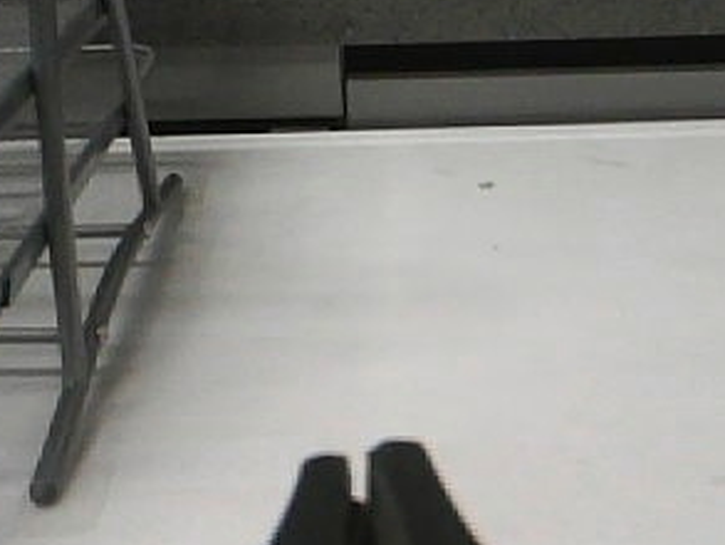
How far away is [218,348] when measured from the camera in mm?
539

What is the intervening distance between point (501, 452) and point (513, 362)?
6.3 centimetres

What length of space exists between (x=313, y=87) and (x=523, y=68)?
0.131 metres

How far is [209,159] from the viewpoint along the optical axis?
2.395ft

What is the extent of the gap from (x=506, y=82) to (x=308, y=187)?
15.1cm

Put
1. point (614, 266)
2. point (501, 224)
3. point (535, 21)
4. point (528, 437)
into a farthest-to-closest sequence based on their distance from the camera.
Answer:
point (535, 21)
point (501, 224)
point (614, 266)
point (528, 437)

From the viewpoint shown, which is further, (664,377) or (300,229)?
(300,229)

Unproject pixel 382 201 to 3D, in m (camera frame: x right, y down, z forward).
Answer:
(0.011, -0.039, 0.668)

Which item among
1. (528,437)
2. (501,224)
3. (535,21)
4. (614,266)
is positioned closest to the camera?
(528,437)

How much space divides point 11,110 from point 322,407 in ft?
0.556

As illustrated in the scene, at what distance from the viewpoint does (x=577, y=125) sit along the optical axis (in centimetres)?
75.6

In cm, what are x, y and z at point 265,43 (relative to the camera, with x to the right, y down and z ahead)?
(-5.9, -13.9, 73.5)

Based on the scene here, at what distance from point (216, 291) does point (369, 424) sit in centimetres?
13.7

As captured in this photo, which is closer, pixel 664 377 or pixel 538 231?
pixel 664 377

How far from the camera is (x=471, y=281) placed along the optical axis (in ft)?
1.925

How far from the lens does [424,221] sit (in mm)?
645

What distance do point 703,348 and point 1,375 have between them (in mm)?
301

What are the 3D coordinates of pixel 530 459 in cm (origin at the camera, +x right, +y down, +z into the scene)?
(6.3, 7.0, 46.1)

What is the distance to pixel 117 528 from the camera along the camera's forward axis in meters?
0.434

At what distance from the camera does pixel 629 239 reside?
24.37 inches

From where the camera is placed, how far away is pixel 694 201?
0.653 meters

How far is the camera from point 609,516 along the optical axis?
43.0cm

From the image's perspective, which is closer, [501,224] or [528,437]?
[528,437]
